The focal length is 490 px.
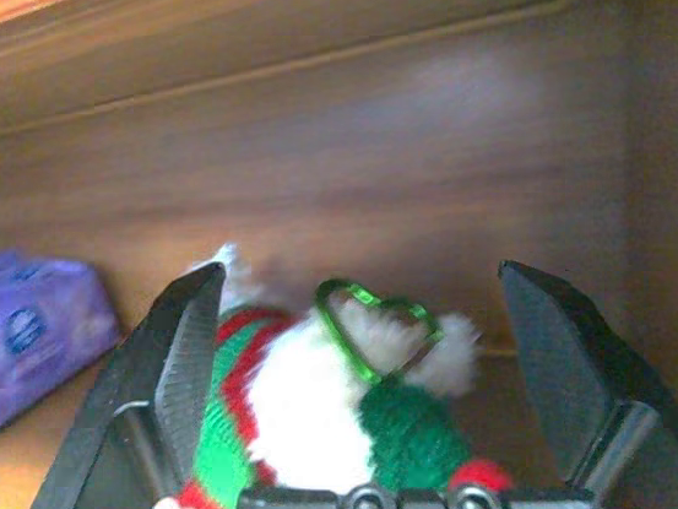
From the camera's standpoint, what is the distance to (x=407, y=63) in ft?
0.706

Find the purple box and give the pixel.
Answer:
(12, 336)

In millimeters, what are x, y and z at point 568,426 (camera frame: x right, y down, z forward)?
(38, 29, 82)

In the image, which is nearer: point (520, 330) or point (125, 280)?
point (520, 330)

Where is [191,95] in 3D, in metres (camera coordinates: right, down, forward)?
(-0.080, -0.087, 0.259)

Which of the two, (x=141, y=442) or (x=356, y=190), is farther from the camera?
(x=356, y=190)

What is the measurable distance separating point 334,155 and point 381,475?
159 millimetres

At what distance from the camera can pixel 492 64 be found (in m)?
0.203

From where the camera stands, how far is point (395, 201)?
0.770ft

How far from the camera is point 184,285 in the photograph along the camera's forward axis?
0.317 feet

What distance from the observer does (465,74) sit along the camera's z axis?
0.682 feet

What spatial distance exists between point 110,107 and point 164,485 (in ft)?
0.866

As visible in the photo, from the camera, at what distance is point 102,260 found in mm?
322

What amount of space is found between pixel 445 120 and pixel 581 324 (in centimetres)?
15.0

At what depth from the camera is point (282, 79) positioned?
238 mm

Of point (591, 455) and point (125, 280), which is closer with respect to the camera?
point (591, 455)

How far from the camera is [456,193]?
223 millimetres

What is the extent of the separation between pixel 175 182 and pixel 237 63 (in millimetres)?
94
